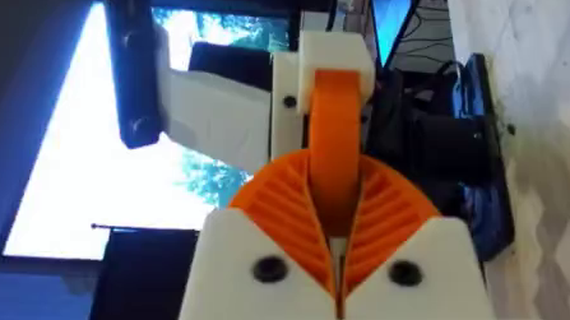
* **nearer to lens (the spot at (172,176) / the spot at (140,296)):** the spot at (140,296)
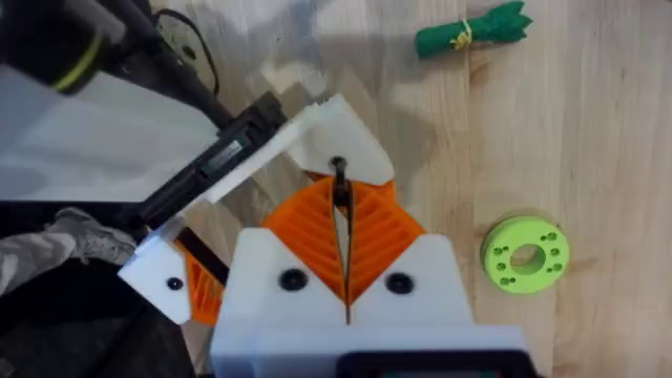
* **nearer to lens (the slim dark green toy vegetable seen at (474,33) / the thin black screw seen at (340,189)):** the thin black screw
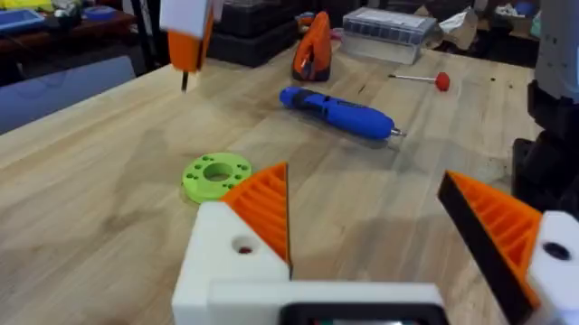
* **nearer to lens (the spot at (263,80) / the spot at (65,310)):** the spot at (65,310)
